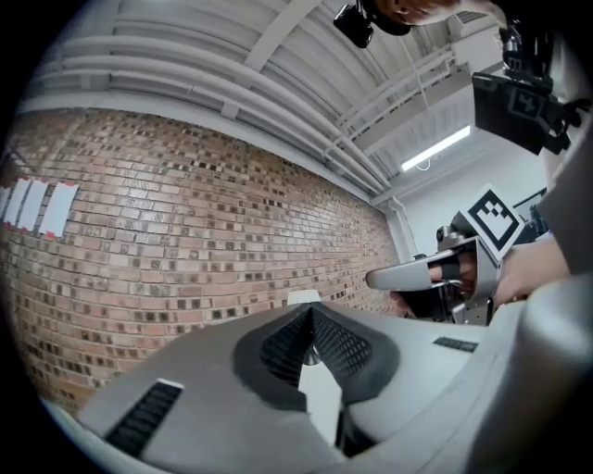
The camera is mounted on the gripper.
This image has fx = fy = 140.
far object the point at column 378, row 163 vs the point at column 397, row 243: point at column 397, row 243
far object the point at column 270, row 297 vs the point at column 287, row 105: point at column 287, row 105
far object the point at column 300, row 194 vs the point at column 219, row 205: point at column 300, row 194
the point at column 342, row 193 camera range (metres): 1.82
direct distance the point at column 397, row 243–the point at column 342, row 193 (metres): 1.88
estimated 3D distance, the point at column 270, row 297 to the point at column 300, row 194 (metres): 0.89
